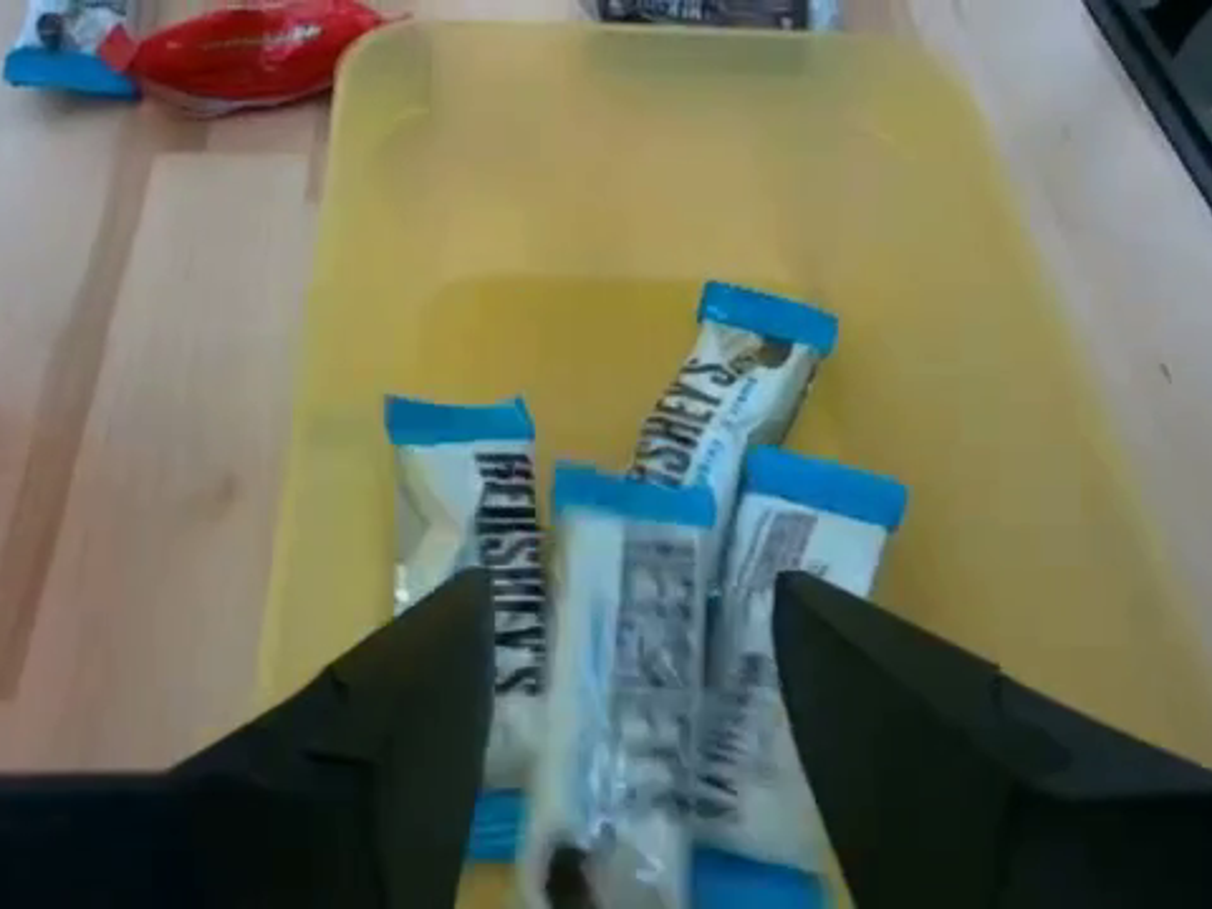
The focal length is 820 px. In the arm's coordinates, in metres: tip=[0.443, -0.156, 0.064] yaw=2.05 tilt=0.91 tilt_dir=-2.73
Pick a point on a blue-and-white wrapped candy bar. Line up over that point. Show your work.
Blue-and-white wrapped candy bar: at (617, 670)
Going straight down, the gripper lands at: (594, 708)
Error right in the picture: about 0.005 m
Error up in the picture: about 0.007 m
Picture right, in the arm's axes = (cos(yaw), sin(yaw)) = (cos(2.05), sin(2.05)) = (-0.461, 0.887)
Picture up, in the arm's axes = (-sin(yaw), cos(yaw)) = (-0.887, -0.461)
Move = error right * picture right + error up * picture up = 0.005 * (-0.461, 0.887) + 0.007 * (-0.887, -0.461) = (-0.009, 0.001) m
New position = tip + move = (0.443, -0.156) + (-0.009, 0.001) = (0.434, -0.155) m
Distance to move = sqrt((-0.009)^2 + 0.001^2) = 0.009 m
Already lined up (within 0.02 m)? 0.009 < 0.02, so yes
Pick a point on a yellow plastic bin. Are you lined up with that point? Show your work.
Yellow plastic bin: at (1036, 402)
Going straight down, the gripper lands at: (594, 708)
Error right in the picture: about 0.074 m
Error up in the picture: about 0.043 m
Picture right, in the arm's axes = (cos(yaw), sin(yaw)) = (cos(2.05), sin(2.05)) = (-0.461, 0.887)
Picture up, in the arm's axes = (-sin(yaw), cos(yaw)) = (-0.887, -0.461)
Move = error right * picture right + error up * picture up = 0.074 * (-0.461, 0.887) + 0.043 * (-0.887, -0.461) = (-0.072, 0.046) m
New position = tip + move = (0.443, -0.156) + (-0.072, 0.046) = (0.371, -0.110) m
Distance to move = sqrt((-0.072)^2 + 0.046^2) = 0.085 m
Lined up (within 0.02 m)? 0.085 >= 0.02, so no
